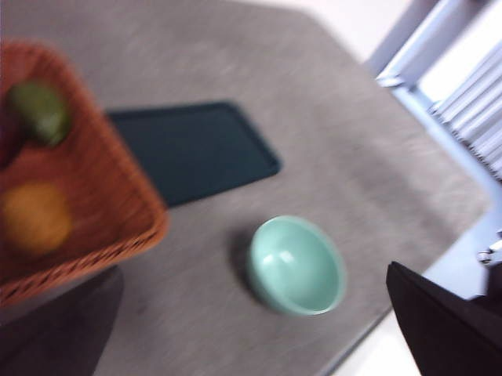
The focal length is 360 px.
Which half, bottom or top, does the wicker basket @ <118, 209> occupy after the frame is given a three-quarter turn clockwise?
bottom
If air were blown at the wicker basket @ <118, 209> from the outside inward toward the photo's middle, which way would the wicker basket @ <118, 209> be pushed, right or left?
right
